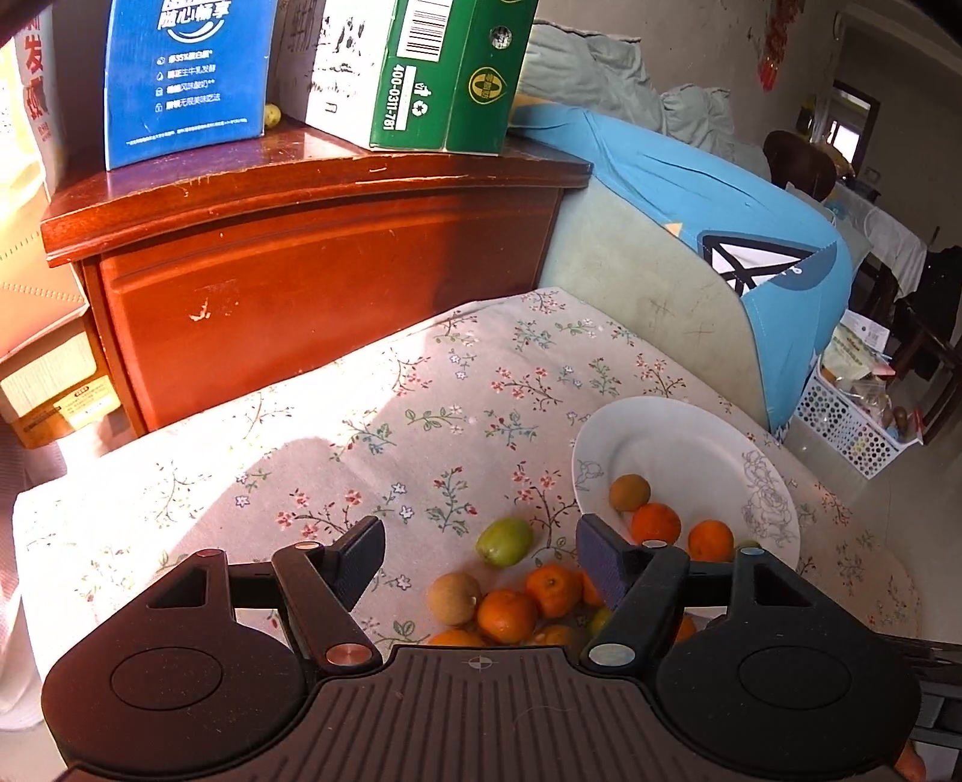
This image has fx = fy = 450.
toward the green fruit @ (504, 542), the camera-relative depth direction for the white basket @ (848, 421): closer
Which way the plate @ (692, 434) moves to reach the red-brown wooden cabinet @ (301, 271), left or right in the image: left.
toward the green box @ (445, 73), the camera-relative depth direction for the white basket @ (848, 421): closer
